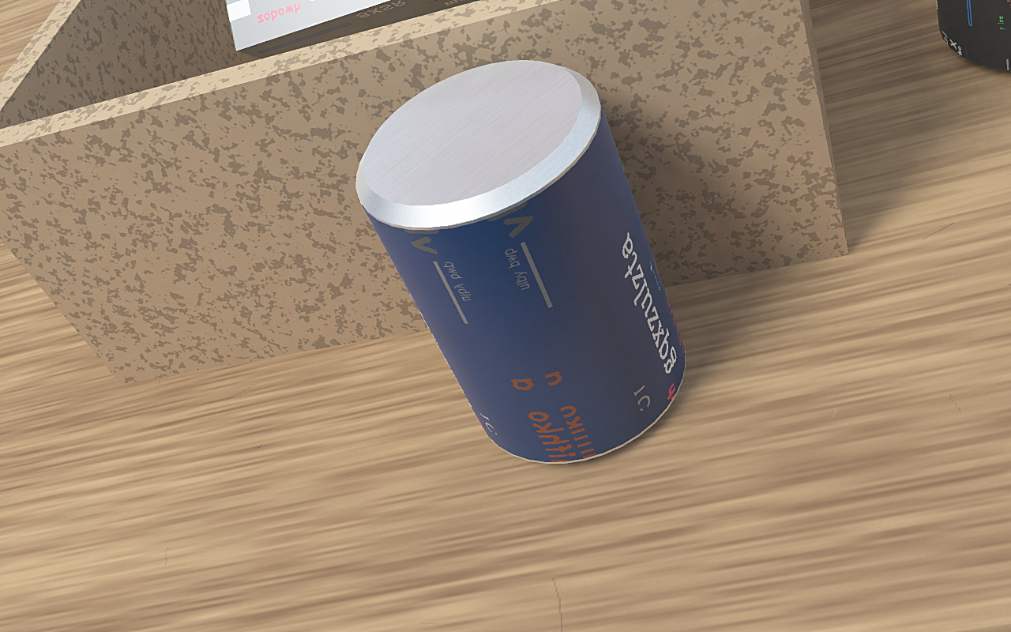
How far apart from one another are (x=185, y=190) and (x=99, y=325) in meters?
0.089

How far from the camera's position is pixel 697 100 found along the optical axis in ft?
1.181

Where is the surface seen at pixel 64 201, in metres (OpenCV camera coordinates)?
(-0.160, -0.042, 0.418)

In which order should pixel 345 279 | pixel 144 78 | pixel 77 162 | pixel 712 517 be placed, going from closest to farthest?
pixel 712 517
pixel 77 162
pixel 345 279
pixel 144 78

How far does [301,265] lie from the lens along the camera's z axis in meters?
0.428

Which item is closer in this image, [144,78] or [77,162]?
[77,162]

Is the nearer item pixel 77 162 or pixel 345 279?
pixel 77 162

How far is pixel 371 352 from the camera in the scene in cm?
44.7

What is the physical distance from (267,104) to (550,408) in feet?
0.450

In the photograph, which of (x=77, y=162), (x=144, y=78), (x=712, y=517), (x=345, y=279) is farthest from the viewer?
(x=144, y=78)

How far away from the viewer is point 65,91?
0.466 metres

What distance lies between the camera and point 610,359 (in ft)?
1.124

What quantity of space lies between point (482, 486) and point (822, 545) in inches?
4.41

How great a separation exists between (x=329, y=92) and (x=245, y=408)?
5.49 inches

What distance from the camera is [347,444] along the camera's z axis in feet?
1.360

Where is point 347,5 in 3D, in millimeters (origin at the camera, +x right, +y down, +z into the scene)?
(-60, -118, 438)

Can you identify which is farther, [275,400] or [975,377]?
[275,400]

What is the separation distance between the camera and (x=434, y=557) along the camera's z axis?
0.364 m

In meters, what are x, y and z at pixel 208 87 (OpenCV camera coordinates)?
(-0.098, -0.075, 0.380)

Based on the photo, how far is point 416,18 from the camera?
0.364m

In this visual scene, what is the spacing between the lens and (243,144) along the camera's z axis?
391mm

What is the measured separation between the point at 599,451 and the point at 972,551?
0.113 metres

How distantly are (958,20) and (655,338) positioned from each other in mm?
189
